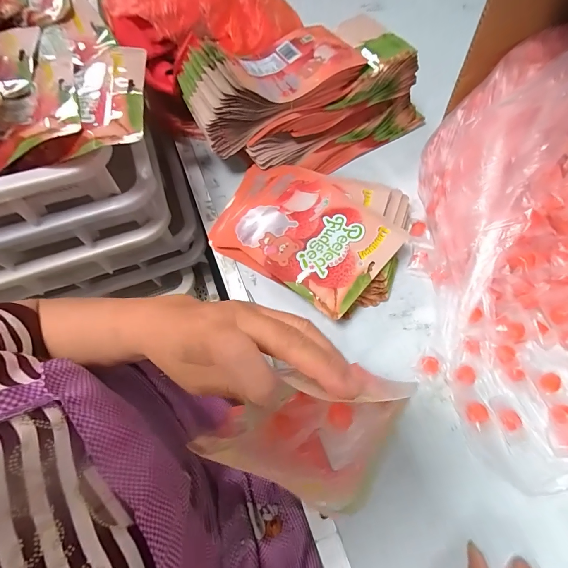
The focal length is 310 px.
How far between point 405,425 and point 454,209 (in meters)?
0.274

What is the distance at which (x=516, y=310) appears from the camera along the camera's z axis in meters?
0.363

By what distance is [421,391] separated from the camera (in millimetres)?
359

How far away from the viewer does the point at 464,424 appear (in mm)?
335

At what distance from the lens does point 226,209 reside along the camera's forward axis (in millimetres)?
493

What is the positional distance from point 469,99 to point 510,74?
0.049m

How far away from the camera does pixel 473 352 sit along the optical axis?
1.189 ft

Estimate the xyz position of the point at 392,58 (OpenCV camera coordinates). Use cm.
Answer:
(16.2, -33.3, 46.3)

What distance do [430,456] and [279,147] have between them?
470mm

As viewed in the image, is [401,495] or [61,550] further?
[401,495]

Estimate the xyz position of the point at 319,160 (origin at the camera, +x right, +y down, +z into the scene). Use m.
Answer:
(0.060, -0.203, 0.521)

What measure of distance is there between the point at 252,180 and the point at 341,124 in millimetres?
171

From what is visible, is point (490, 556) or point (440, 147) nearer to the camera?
point (490, 556)

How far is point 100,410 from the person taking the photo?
24.3cm

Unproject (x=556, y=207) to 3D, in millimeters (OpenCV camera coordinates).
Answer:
(317, -88, 345)

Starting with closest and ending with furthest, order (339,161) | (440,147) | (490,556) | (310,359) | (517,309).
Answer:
1. (310,359)
2. (490,556)
3. (517,309)
4. (440,147)
5. (339,161)

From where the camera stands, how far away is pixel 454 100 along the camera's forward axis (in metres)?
0.447

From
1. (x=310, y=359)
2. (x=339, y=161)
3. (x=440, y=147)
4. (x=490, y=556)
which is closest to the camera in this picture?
(x=310, y=359)

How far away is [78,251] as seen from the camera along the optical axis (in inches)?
17.84

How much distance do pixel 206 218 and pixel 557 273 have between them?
0.488 m

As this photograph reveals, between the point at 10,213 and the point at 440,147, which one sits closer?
the point at 10,213

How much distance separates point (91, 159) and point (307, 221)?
26.0 cm

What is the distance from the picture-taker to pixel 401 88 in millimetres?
494
